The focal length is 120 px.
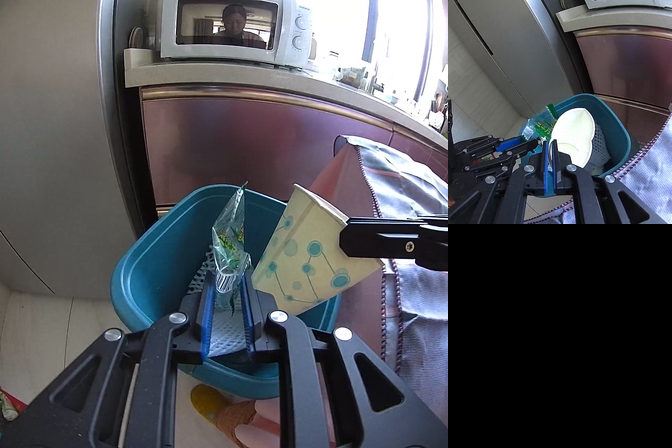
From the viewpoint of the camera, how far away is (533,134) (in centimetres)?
19.0

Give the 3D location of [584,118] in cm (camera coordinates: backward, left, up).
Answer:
(-15.6, -3.1, -0.8)

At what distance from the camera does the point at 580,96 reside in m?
0.284

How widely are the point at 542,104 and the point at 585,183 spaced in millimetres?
781

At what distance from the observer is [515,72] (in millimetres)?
675

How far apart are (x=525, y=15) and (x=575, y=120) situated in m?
0.406

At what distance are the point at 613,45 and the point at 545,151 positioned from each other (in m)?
0.414

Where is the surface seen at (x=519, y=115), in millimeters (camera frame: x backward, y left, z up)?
(-1453, 496, -45)

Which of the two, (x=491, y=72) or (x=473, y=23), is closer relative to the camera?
(x=473, y=23)

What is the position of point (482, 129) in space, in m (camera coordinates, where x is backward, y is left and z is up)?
(-1.117, 0.825, -0.185)

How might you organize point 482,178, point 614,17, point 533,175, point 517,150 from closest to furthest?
point 533,175 → point 482,178 → point 517,150 → point 614,17

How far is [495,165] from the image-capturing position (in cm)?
12.4

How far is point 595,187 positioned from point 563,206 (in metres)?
0.064

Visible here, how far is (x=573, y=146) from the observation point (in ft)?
0.479

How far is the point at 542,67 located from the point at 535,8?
26.7 centimetres

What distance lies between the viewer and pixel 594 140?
30.4 cm

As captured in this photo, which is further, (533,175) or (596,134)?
(596,134)

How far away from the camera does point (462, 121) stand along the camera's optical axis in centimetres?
93.5

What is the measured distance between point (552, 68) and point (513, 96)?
68.9 centimetres

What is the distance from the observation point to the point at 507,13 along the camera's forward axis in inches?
13.17

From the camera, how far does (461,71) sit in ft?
2.734

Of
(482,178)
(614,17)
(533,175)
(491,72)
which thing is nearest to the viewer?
(533,175)

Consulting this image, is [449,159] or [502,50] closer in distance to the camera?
[449,159]
